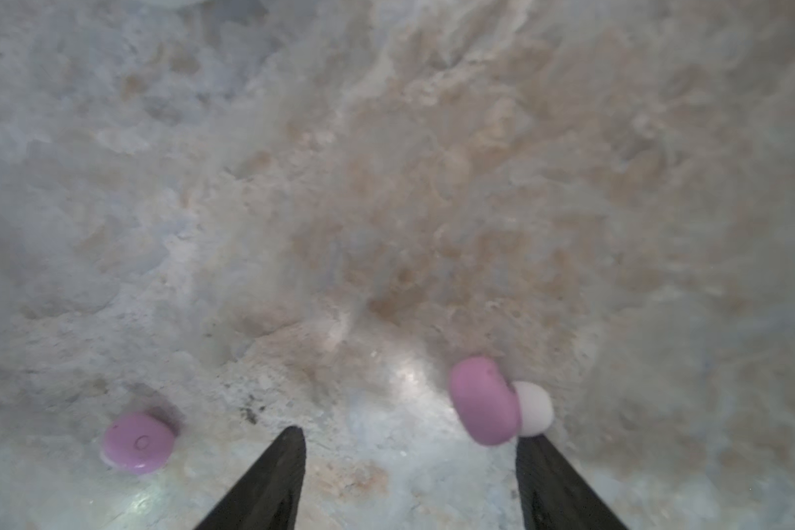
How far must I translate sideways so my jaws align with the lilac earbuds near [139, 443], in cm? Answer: left: 9.2
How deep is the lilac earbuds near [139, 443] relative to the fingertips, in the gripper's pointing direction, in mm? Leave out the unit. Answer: 11
